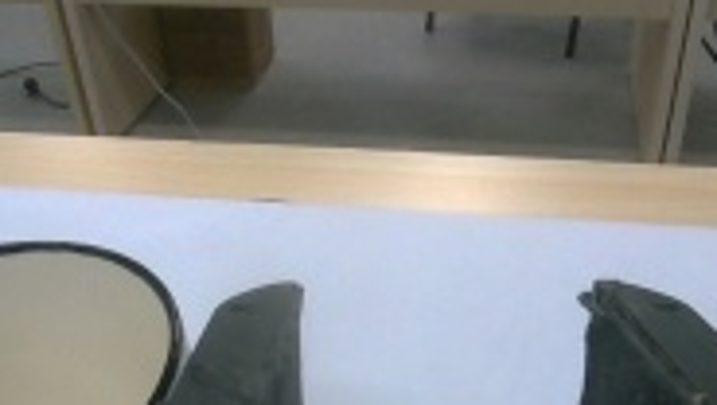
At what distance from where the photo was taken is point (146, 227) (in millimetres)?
382

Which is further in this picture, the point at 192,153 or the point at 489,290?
the point at 192,153

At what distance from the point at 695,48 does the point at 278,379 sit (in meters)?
1.616

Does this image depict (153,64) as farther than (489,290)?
Yes

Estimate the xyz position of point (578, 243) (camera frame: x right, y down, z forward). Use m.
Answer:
(0.092, 0.018, 0.353)

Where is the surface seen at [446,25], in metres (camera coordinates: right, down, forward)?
(0.252, -0.499, 2.488)

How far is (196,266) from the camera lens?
0.354 m

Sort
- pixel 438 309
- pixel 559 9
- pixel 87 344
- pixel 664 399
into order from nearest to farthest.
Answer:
pixel 664 399, pixel 87 344, pixel 438 309, pixel 559 9

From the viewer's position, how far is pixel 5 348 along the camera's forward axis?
0.663 feet

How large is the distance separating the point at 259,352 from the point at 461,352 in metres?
0.220

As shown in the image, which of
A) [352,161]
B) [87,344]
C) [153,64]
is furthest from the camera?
[153,64]

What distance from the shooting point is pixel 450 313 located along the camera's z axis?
0.319 meters

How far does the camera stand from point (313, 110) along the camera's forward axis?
2.052 m

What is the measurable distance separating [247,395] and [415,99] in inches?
79.84

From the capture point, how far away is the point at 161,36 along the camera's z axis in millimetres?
2111

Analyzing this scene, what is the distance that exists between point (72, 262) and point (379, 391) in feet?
0.419

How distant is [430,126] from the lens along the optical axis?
195.9 centimetres

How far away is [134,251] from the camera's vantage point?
1.201 ft

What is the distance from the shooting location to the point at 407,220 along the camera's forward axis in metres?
0.375

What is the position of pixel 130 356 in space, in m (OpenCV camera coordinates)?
(-0.052, 0.036, 0.193)

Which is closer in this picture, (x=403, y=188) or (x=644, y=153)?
(x=403, y=188)

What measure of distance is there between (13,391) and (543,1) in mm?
1494

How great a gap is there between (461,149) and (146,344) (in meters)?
1.697
